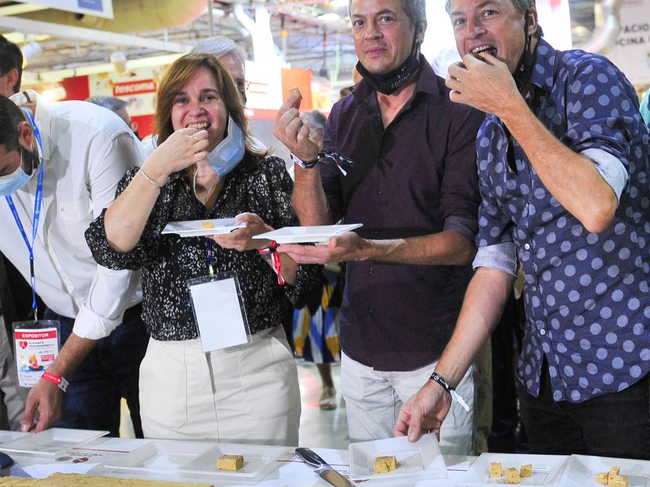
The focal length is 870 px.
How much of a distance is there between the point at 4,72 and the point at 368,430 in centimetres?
183

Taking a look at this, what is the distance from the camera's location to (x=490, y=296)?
6.10 ft

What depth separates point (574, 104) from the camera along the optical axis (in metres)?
1.66

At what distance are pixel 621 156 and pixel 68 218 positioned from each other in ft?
5.27

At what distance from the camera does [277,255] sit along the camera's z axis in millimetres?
2100

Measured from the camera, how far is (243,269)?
2.16 metres

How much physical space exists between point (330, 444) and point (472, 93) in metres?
3.27

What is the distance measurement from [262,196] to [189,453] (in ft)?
2.29

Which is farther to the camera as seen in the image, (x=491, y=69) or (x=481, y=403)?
(x=481, y=403)

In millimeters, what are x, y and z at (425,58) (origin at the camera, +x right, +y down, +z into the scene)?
(265, -488, 2281)

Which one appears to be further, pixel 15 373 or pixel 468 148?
pixel 15 373

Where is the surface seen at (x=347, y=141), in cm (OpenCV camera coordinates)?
(6, -27, 234)

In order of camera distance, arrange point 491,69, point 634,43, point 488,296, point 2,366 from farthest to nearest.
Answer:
point 634,43, point 2,366, point 488,296, point 491,69

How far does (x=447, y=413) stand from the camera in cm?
193

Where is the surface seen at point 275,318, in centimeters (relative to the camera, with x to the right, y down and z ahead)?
(-12, 19, 221)

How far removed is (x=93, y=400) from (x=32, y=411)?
1.46ft

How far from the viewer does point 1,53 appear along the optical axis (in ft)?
10.3

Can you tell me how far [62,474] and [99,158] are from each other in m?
1.05

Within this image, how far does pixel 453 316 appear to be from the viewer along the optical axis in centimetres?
216

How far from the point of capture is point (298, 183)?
7.09ft

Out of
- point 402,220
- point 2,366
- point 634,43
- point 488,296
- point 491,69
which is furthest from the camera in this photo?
point 634,43

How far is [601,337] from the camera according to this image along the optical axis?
5.38 feet

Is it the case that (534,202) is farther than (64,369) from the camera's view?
No
